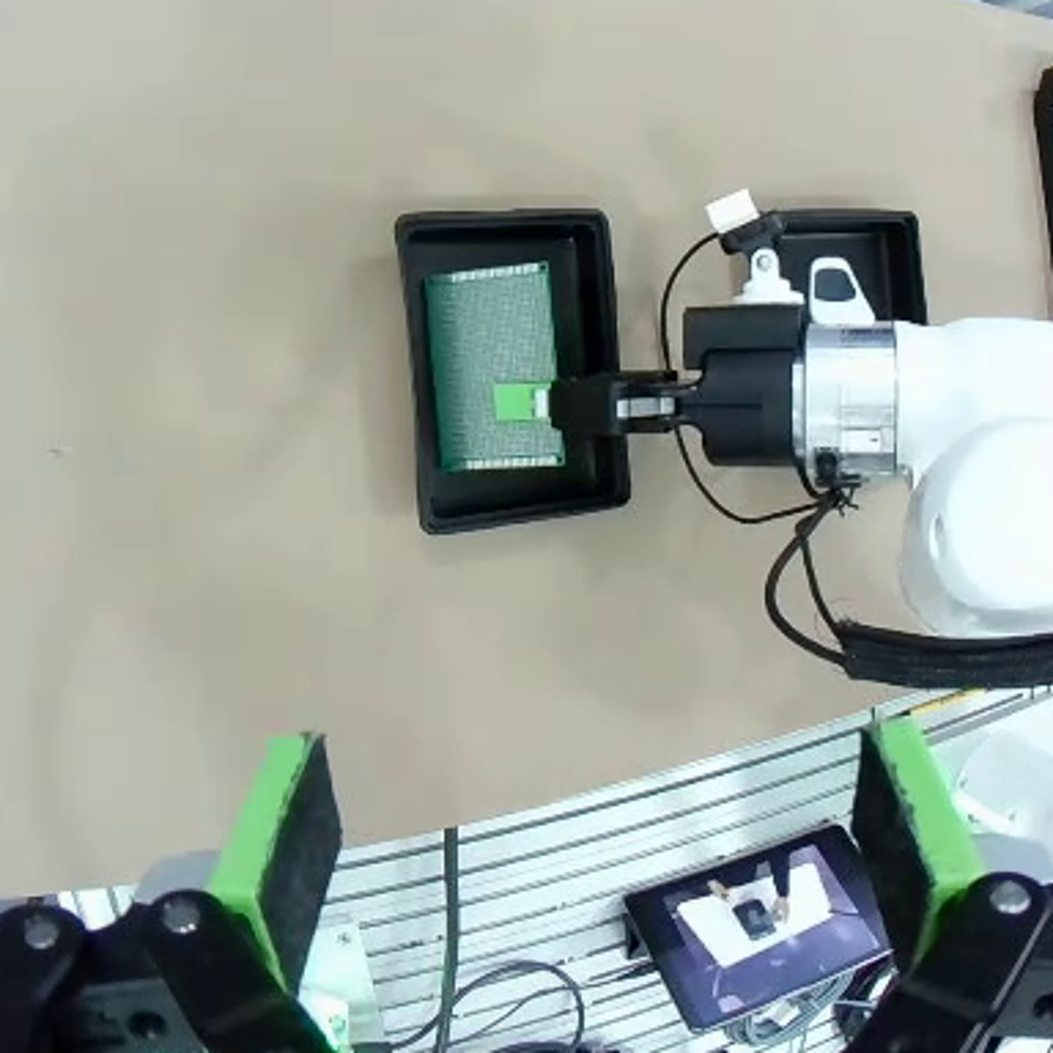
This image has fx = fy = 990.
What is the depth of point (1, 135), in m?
0.483
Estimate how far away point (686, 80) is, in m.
0.667
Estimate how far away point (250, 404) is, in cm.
55.8
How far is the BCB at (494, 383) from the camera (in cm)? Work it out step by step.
Real span ≈ 12.5 cm
Edges: (486, 271), (501, 467)
Span in pixels = √((501 - 486)² + (467 - 271)²) = 197 px
Depth = focal length × real span / span in pixels = 990 × 12.5 / 197 = 62.8 cm
